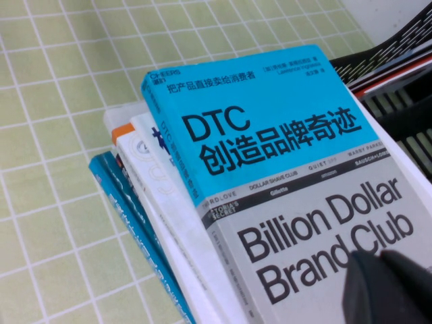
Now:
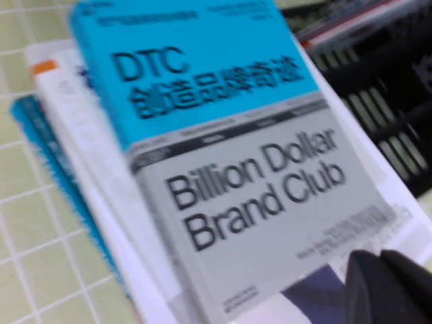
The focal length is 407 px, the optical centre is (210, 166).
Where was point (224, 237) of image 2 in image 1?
[298, 290]
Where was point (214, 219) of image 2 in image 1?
[286, 271]
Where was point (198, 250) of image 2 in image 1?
[273, 302]
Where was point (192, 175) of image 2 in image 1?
[262, 227]
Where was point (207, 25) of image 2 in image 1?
[268, 84]
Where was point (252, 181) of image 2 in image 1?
[320, 233]
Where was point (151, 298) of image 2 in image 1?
out of view
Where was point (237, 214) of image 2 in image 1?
[308, 266]
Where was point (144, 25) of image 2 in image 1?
[211, 88]
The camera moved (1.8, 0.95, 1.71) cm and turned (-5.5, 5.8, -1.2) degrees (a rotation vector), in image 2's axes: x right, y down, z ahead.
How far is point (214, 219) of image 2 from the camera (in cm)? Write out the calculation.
Match in image 1: (286, 271)
Lens distortion: small
Without the rotation = (286, 271) rotated by (5.5, -5.8, 1.2) degrees = (241, 230)
Parallax in x = 241 − 214 = 27 px
Pixels from centre = 241 − 210 = 31 px
Depth = (focal length × move right − pixels from centre × move ahead) / parallax = (407 × 1.8 − 31 × 1.71) / 27 = (732.6 − 53.01) / 27 = 679.59 / 27 = 25.2 cm
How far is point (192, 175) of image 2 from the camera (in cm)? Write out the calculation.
Match in image 1: (262, 227)
Lens distortion: small
Without the rotation = (262, 227) rotated by (5.5, -5.8, 1.2) degrees = (219, 188)
Parallax in x = 219 − 192 = 27 px
Pixels from centre = 219 − 210 = 9 px
Depth = (focal length × move right − pixels from centre × move ahead) / parallax = (407 × 1.8 − 9 × 1.71) / 27 = (732.6 − 15.39) / 27 = 717.21 / 27 = 26.6 cm
